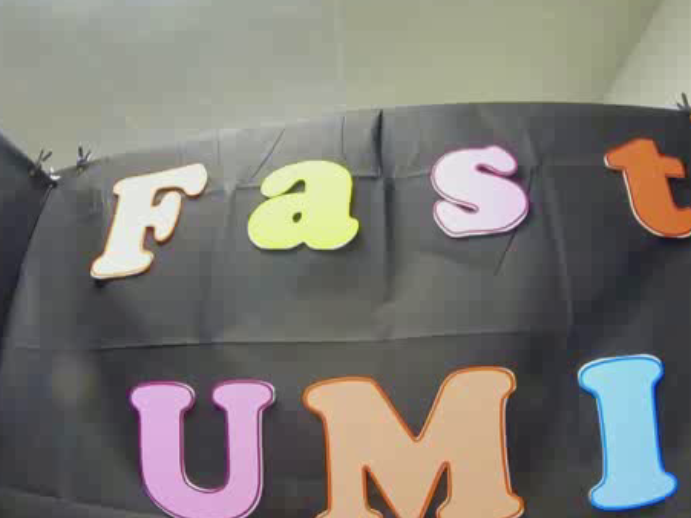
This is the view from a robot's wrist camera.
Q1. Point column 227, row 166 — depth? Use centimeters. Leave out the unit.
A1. 115.6

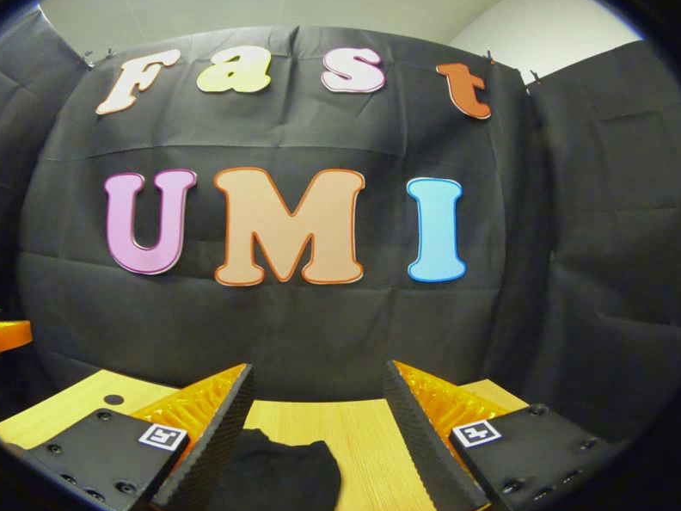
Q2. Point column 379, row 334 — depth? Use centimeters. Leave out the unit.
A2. 65.8

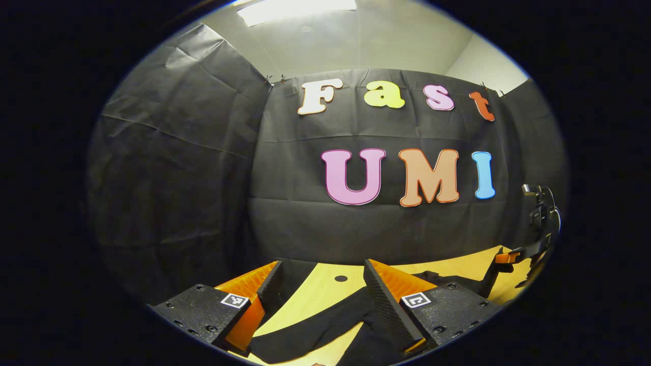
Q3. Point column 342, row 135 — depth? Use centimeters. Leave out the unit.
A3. 81.7

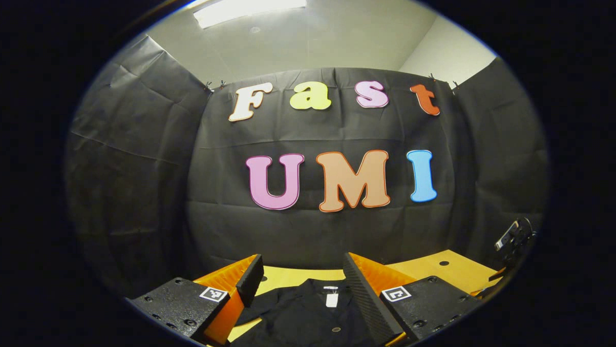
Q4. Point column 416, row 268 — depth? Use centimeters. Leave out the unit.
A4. 49.8

